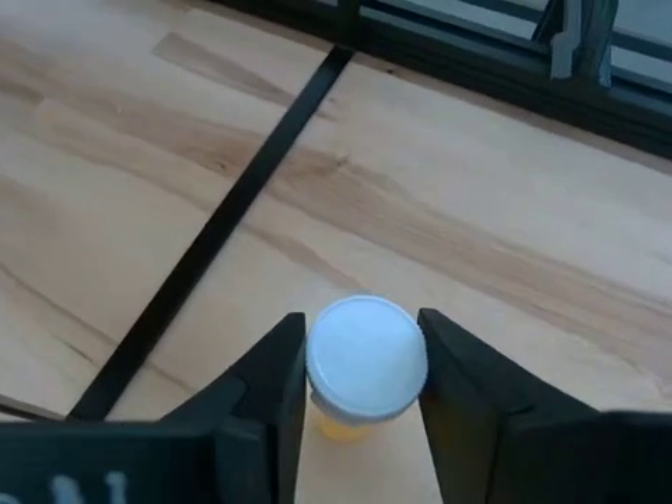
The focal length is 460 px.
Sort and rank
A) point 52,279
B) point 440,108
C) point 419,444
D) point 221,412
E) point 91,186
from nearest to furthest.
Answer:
point 221,412 → point 419,444 → point 52,279 → point 91,186 → point 440,108

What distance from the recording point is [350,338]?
0.098 metres

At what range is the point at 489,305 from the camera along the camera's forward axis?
0.167 meters

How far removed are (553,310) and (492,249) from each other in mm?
31

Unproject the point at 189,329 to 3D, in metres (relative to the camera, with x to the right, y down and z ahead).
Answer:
(-0.053, 0.028, 0.161)

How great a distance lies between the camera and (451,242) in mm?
179

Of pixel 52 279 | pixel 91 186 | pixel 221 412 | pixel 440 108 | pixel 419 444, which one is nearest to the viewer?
pixel 221 412

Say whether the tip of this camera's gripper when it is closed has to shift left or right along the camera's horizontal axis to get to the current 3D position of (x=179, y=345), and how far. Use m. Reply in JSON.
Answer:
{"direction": "left", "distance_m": 0.060}

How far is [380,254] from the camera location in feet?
0.579

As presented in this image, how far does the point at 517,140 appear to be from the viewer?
0.671ft

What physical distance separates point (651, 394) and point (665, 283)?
0.044 metres

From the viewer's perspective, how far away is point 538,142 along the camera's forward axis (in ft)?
0.670

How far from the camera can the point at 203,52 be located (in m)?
0.231

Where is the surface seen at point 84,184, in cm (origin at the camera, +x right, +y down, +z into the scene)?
(-11.0, -3.0, 19.1)

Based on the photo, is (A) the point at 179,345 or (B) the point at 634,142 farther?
(B) the point at 634,142

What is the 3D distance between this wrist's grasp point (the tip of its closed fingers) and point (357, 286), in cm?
6.1

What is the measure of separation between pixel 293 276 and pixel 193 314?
0.129 ft

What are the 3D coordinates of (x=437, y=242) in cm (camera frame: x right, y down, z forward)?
(3.9, -0.4, 17.9)

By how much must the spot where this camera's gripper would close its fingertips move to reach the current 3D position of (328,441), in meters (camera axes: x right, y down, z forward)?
(-0.007, 0.042, 0.035)

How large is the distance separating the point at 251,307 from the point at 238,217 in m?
0.040

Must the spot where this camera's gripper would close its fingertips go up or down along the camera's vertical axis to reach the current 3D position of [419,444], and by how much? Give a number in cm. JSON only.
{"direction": "down", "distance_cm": 4.2}

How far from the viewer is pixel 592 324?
16.4 cm

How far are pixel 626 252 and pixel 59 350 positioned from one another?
0.214m

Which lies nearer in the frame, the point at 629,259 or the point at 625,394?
the point at 625,394

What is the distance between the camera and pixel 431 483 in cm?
14.0

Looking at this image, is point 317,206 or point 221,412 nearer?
point 221,412

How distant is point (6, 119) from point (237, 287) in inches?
5.87
